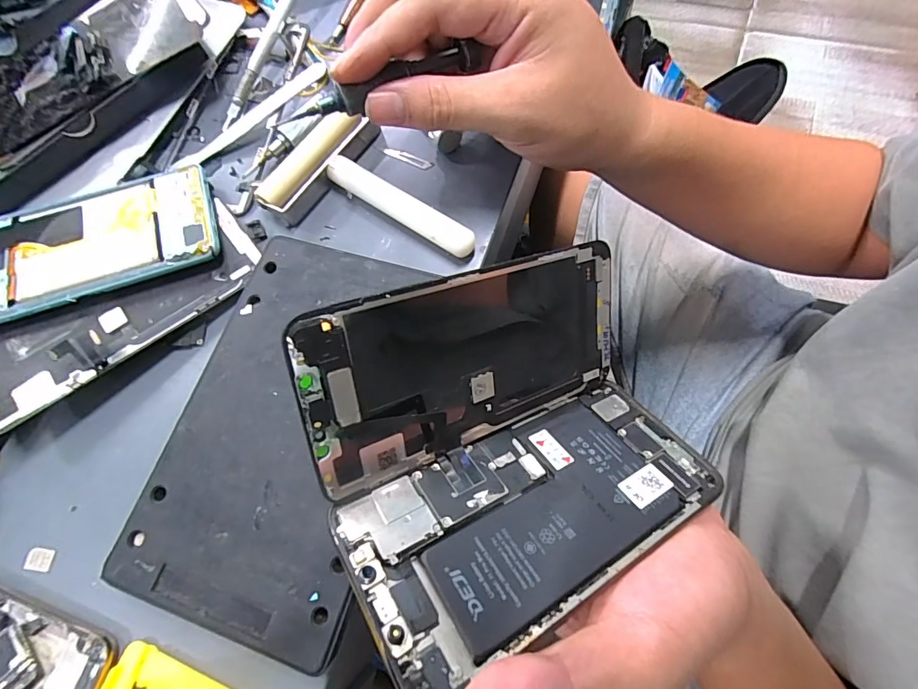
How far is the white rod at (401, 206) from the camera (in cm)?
25.0
